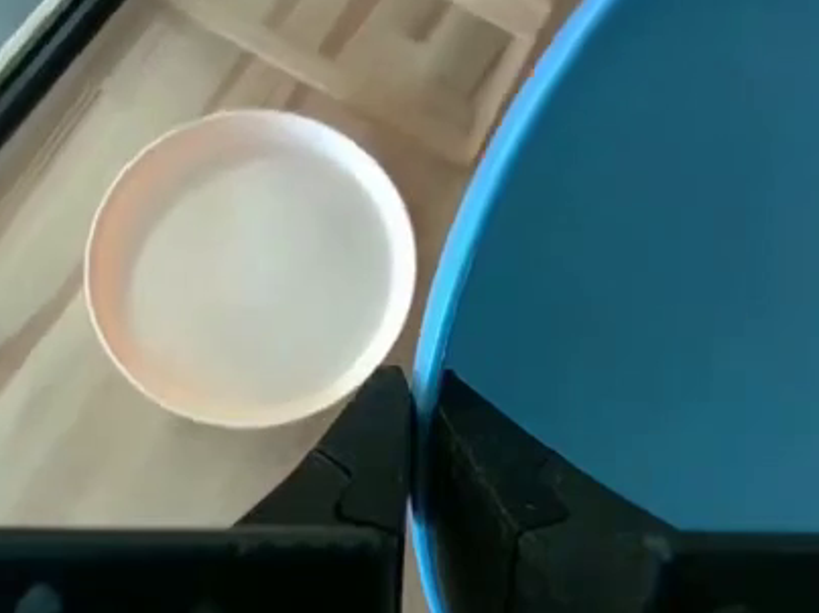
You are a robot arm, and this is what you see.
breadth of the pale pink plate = 187 millimeters
